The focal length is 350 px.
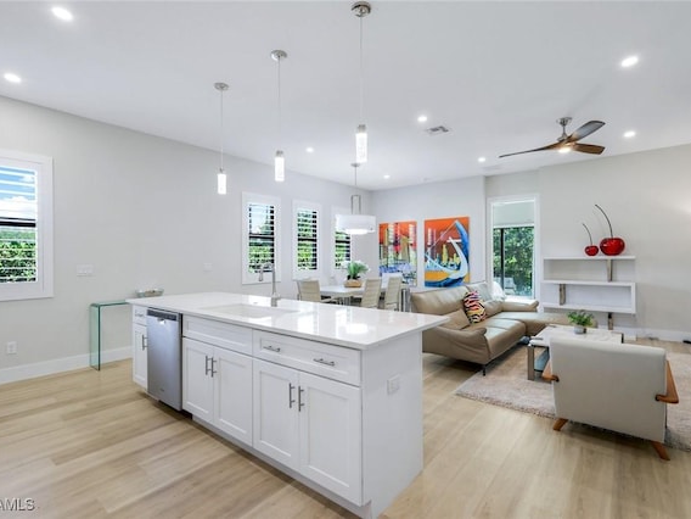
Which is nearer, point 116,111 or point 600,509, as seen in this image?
point 600,509

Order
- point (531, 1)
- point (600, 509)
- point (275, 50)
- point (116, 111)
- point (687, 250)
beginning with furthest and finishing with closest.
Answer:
point (687, 250) → point (116, 111) → point (275, 50) → point (531, 1) → point (600, 509)

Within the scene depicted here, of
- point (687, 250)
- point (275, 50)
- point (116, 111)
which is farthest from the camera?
point (687, 250)

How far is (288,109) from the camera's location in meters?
3.95

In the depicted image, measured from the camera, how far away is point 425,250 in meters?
7.92

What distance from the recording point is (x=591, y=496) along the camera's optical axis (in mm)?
1990

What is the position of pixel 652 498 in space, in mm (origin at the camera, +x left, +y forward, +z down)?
(-1699, 1972, 1324)

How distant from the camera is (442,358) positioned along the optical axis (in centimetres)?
464

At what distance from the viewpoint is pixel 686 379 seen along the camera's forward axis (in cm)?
378

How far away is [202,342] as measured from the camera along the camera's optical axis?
2623mm

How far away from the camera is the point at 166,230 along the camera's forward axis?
491cm

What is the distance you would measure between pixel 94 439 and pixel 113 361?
7.04 feet

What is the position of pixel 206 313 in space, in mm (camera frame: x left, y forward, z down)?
(1034, 2579, 401)

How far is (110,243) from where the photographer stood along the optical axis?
14.4ft

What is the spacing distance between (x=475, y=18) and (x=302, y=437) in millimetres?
2976

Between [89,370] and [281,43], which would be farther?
[89,370]

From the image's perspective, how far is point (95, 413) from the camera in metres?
2.97

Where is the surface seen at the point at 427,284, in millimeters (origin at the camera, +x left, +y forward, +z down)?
(-1836, 7902, 560)

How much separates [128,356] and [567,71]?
19.3 feet

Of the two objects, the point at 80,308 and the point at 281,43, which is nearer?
the point at 281,43

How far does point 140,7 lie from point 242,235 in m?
3.78

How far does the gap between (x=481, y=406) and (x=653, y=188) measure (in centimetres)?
505

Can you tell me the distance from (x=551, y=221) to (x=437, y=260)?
2.27 metres
